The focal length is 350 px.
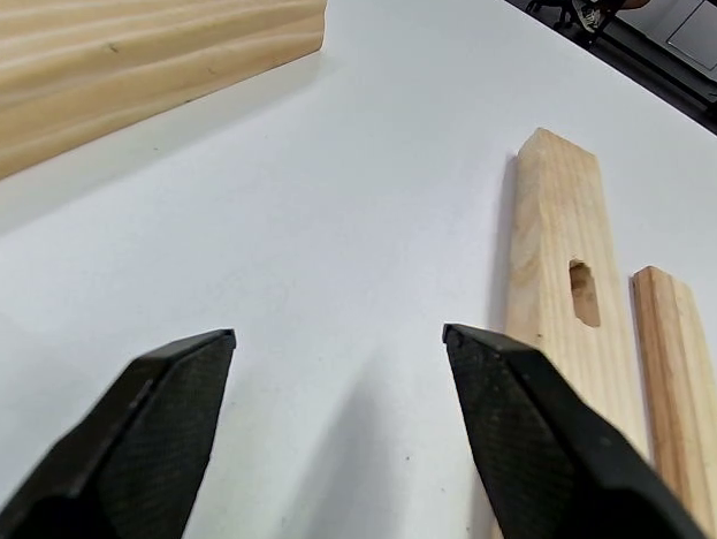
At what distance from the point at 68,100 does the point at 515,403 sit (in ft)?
0.611

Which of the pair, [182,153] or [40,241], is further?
[182,153]

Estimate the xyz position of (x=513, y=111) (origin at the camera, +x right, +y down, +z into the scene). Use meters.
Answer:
(0.121, -0.122, 0.285)

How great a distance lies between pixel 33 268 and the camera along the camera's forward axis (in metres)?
0.117

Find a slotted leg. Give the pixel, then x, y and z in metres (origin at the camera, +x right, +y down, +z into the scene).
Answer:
(563, 293), at (0.089, 0.011, 0.154)

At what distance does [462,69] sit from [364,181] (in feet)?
0.589

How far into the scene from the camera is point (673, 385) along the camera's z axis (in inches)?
6.03

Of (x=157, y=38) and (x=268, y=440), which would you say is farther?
(x=157, y=38)

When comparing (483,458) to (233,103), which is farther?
(233,103)

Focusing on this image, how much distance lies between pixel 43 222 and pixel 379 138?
0.542 ft

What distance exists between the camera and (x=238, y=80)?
205 mm

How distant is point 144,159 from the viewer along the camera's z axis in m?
0.157

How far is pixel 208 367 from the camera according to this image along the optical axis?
0.272 feet

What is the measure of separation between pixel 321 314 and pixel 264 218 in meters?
0.052

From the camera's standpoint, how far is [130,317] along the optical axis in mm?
117

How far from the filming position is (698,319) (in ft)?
0.597

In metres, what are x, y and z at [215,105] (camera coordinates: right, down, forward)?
(-0.076, -0.086, 0.191)

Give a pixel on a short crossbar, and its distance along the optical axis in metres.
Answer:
(678,374), 0.157 metres

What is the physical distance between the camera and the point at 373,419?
0.392 feet
